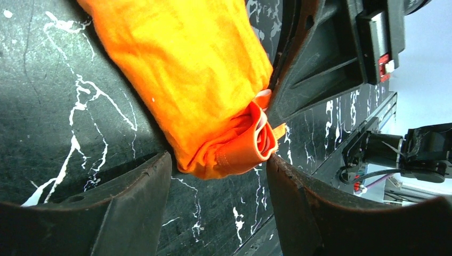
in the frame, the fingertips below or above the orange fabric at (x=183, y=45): below
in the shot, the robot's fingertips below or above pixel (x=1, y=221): above
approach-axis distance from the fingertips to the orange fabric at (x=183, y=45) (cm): 3.7
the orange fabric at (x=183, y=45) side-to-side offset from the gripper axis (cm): left: 1.9
